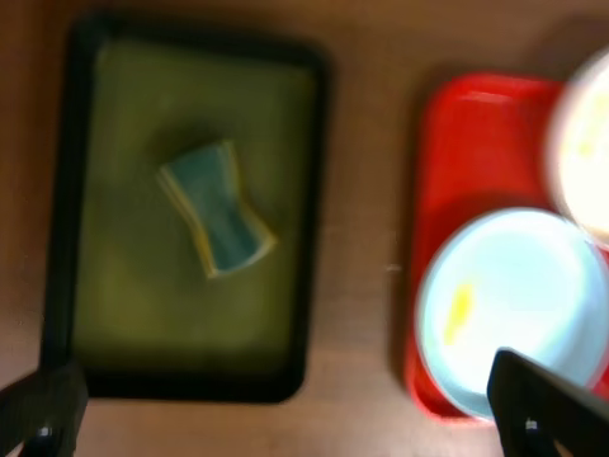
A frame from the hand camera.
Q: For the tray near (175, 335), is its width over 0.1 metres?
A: Yes.
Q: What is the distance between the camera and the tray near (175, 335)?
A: The tray near (175, 335) sits about 0.336 metres away.
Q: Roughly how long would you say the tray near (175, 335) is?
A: It measures roughly 0.308 metres.
